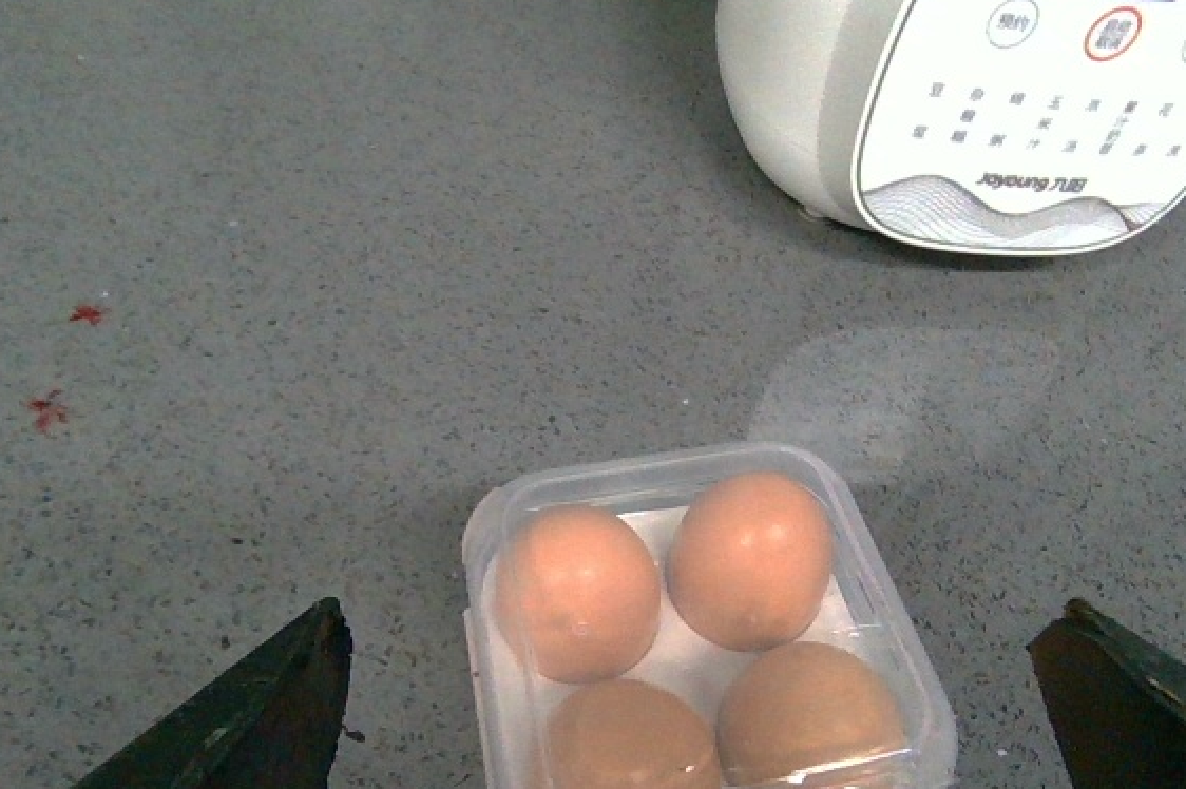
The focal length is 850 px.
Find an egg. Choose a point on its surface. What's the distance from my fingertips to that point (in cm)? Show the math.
Where the fingertips would meet: pixel (690, 631), depth ≈ 10.2 cm
Egg: pixel (752, 551), depth ≈ 20.6 cm
Forward = object depth − fingertip depth = 20.6 − 10.2 = 10.4 cm
Right of the fingertips ≈ 2.4 cm
Down from the fingertips ≈ 0.3 cm
Distance = √(forward² + right² + down²) = √(10.4² + 2.4² + 0.3²) = 10.7 cm
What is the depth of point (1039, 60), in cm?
29.6
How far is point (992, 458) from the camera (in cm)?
31.4
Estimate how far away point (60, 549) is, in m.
0.247
